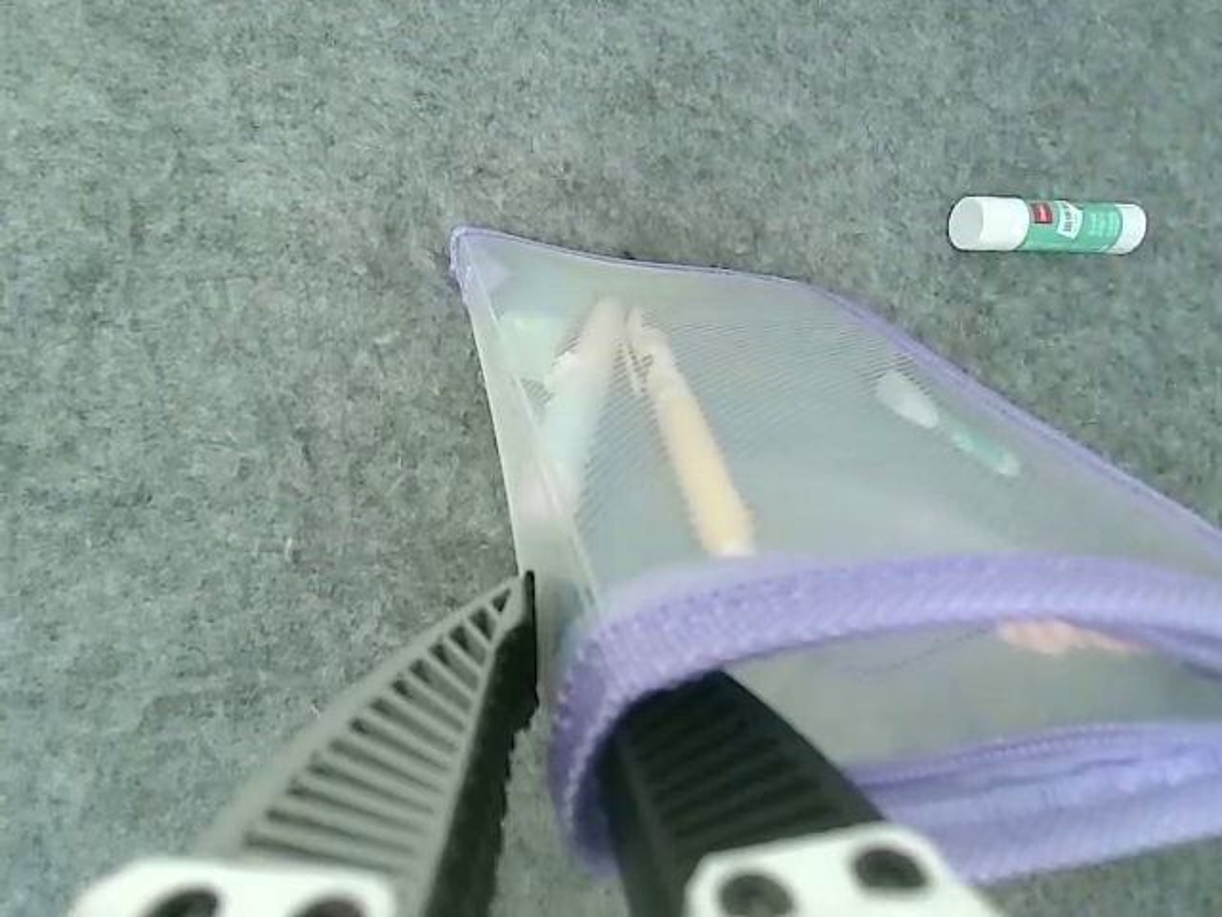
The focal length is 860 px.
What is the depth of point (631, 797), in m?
0.10
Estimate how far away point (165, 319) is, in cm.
25.0
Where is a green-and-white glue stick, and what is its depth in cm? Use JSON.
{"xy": [986, 224], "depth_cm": 32.2}
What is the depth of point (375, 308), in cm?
26.8
